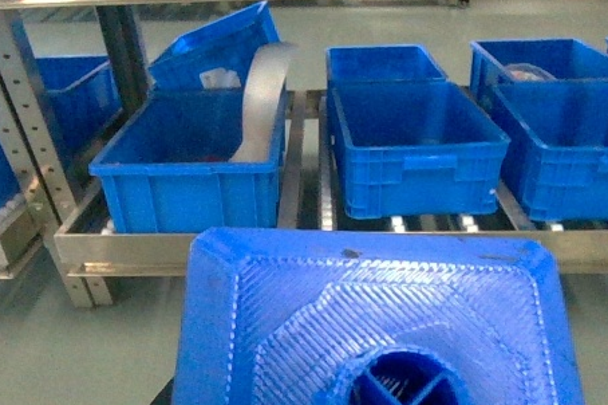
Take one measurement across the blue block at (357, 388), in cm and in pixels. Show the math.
Real size ≈ 5.0 cm
Opposite edges: (174, 388), (580, 388)
Size in pixels = 580 − 174 = 406 px
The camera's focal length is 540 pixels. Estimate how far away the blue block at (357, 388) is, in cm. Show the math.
Distance from the camera = focal length × real size / size in pixels = 540 × 5.0 / 406 = 6.7 cm
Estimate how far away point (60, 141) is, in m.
1.13
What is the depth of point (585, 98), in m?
1.35
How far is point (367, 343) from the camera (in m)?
0.07
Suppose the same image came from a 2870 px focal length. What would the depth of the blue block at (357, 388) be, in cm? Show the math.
Distance from the camera = focal length × real size / size in pixels = 2870 × 5.0 / 406 = 35.3 cm
